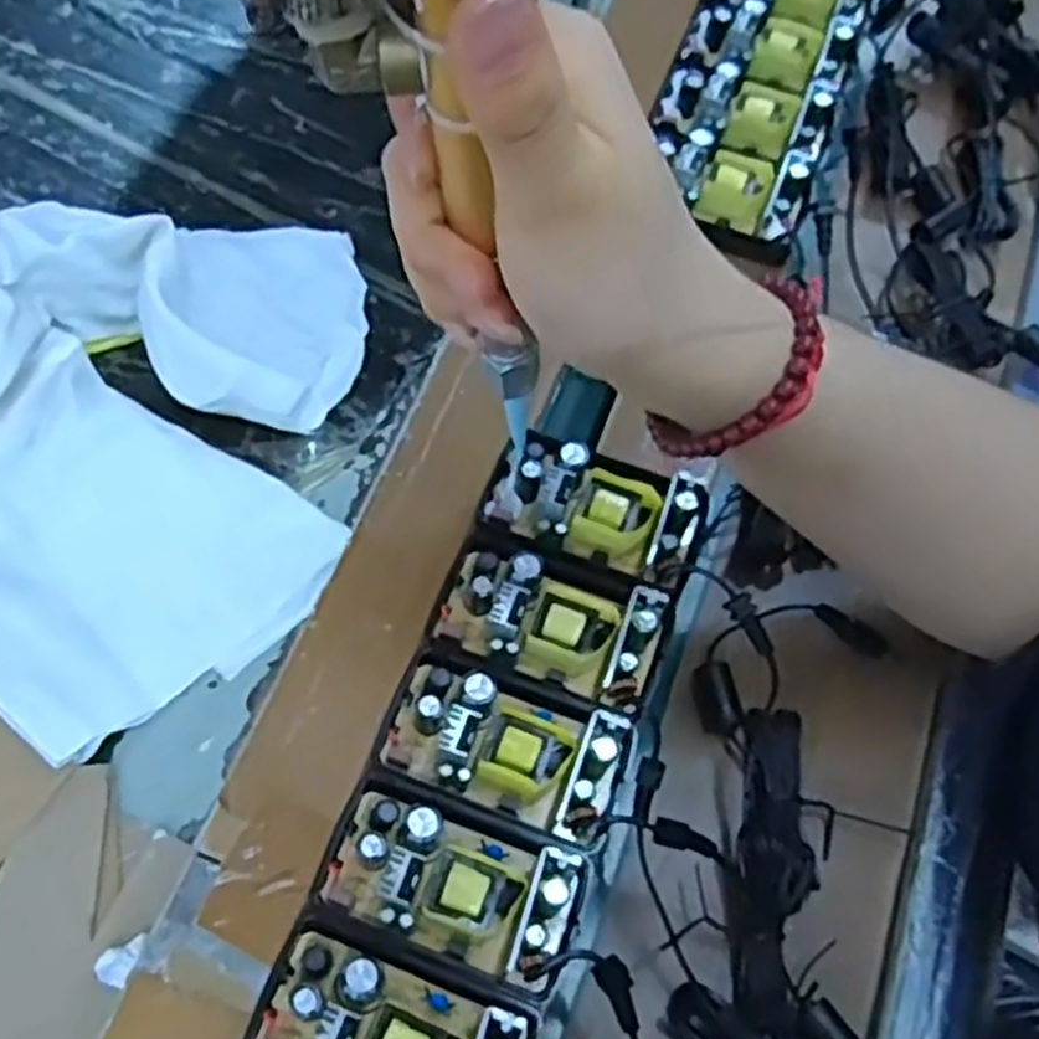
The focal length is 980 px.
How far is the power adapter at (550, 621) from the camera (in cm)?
34.8
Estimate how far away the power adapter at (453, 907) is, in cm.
31.0
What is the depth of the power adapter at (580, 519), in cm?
36.6
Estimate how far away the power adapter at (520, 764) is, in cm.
33.0
